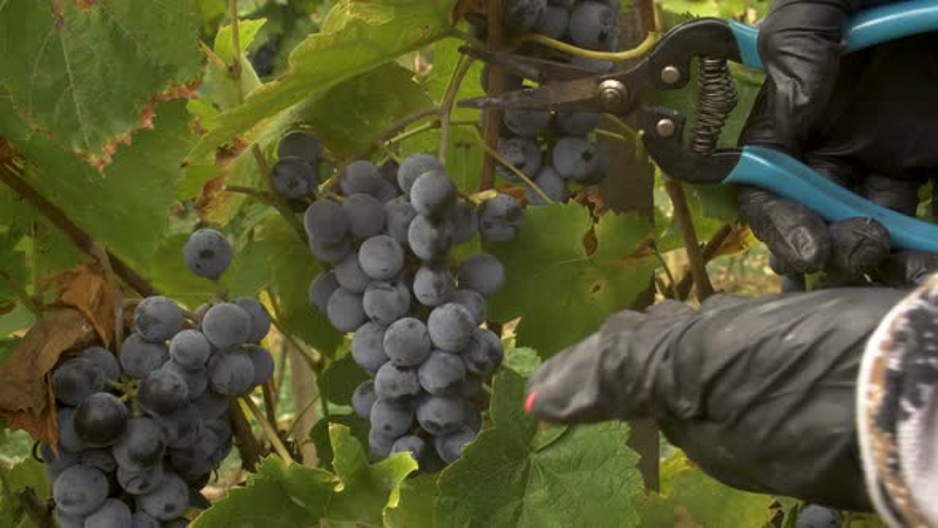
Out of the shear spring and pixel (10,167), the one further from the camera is pixel (10,167).
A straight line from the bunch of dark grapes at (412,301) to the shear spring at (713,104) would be 16.3 cm long.
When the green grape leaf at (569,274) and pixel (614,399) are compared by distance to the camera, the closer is pixel (614,399).
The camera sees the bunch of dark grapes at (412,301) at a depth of 79.5 cm.
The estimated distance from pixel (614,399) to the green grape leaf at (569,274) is 38.1 cm.
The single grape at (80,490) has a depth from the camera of 77.9 cm.
